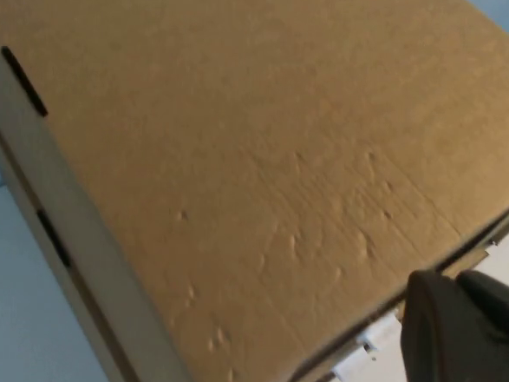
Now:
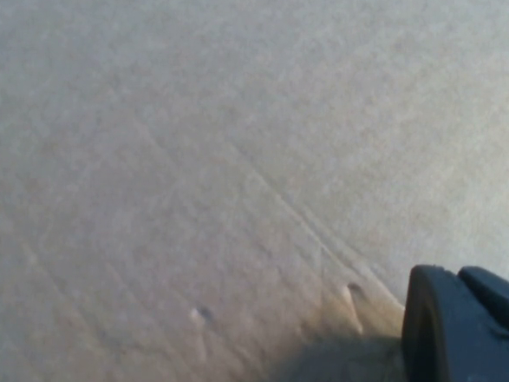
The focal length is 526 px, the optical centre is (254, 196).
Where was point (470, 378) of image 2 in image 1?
on the gripper
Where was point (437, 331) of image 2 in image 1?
on the gripper
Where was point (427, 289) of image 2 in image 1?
on the gripper
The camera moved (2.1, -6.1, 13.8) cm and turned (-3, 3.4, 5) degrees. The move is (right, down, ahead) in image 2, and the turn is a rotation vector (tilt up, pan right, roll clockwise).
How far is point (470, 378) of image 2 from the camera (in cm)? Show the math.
In image 1: it moves with the camera, so can't triangulate
Depth ≈ 7.5 cm
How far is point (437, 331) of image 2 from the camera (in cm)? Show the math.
In image 1: it moves with the camera, so can't triangulate
Depth ≈ 9.0 cm
